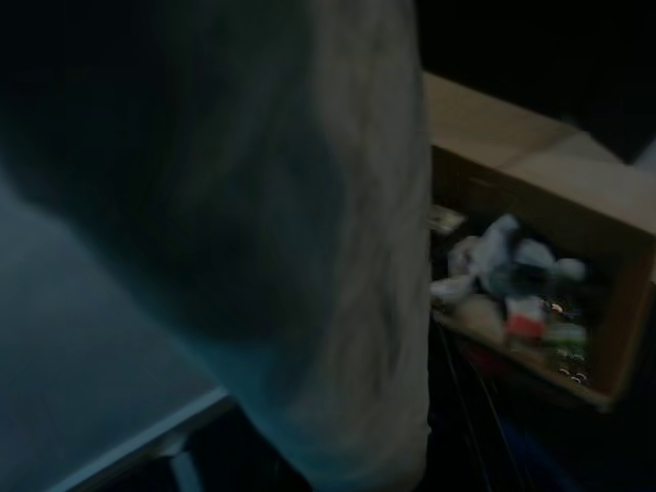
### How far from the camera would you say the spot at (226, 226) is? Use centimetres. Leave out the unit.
7.0

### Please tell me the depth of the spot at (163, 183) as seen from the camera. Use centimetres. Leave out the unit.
6.2

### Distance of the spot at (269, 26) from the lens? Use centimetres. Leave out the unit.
6.2

